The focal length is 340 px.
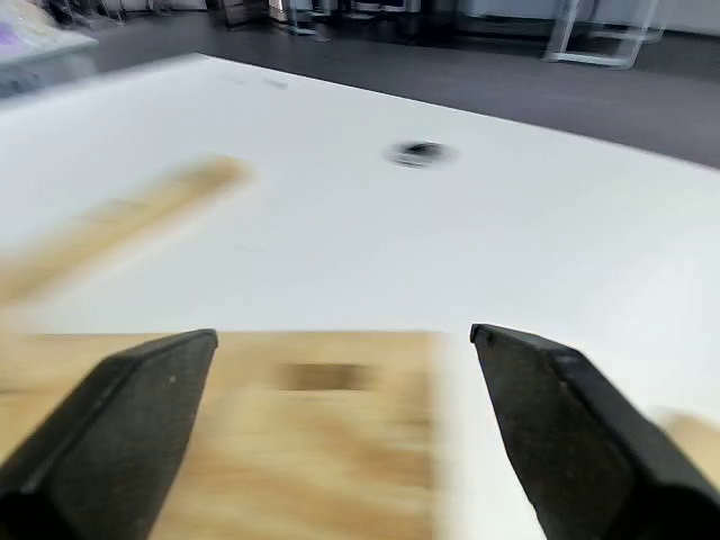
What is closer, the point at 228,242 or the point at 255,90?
the point at 228,242

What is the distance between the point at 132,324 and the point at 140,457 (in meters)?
0.167

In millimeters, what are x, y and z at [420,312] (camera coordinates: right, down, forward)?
(37, 10, 199)

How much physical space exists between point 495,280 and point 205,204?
0.241 meters

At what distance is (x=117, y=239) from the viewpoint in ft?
0.850

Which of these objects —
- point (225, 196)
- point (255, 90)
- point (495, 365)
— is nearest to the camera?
point (495, 365)

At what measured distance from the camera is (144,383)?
0.068m

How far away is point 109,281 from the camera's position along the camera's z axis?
228mm

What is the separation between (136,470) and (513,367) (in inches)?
3.20

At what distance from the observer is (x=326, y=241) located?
25.4 cm

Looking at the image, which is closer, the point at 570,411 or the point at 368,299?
the point at 570,411

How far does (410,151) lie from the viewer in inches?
13.50

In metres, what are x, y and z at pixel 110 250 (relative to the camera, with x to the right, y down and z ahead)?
(-0.180, -0.034, 0.251)

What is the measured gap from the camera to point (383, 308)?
0.202m

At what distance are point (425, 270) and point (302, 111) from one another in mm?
323

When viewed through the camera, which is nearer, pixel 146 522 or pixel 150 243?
pixel 146 522

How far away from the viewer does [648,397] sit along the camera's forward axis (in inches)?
6.24

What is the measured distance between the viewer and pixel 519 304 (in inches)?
7.89

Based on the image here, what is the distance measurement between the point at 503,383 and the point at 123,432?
0.270ft

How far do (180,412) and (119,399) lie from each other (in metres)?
0.020

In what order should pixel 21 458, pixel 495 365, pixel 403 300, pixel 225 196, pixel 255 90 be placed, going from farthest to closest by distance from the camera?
1. pixel 255 90
2. pixel 225 196
3. pixel 403 300
4. pixel 495 365
5. pixel 21 458

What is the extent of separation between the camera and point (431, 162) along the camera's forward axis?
32.5 cm

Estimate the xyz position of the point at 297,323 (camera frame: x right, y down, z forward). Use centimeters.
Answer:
(-3.4, 1.6, 19.6)
